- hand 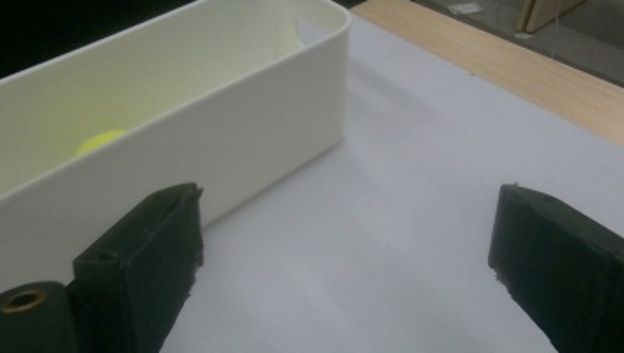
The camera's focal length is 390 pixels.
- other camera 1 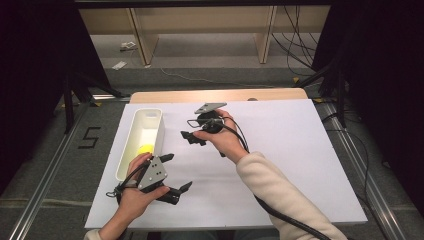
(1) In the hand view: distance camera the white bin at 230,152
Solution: ~8.6 in
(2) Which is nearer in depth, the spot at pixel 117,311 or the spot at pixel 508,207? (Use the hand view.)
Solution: the spot at pixel 117,311
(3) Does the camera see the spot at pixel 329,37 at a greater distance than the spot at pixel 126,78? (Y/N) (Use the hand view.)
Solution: N
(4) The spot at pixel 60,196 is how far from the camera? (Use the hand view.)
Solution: ~6.6 in
